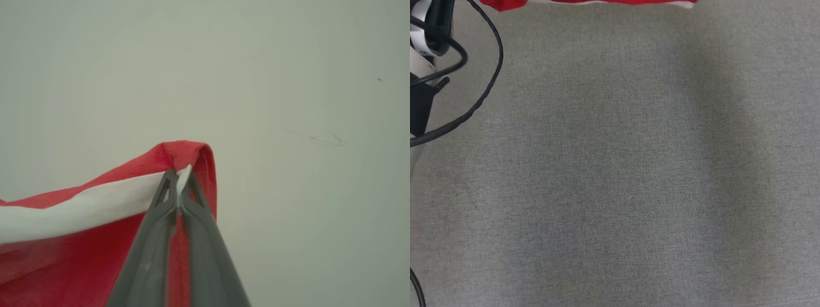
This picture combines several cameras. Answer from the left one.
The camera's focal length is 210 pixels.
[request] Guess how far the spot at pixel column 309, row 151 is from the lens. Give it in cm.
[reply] 34.5
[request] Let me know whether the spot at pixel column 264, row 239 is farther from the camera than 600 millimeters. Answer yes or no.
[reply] no
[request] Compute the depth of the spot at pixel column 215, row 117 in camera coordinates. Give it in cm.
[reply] 35.7
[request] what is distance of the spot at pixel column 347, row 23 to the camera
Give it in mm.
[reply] 358
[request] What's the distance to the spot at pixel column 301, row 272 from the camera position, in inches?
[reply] 13.2
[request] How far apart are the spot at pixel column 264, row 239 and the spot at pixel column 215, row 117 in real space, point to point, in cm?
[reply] 21.4
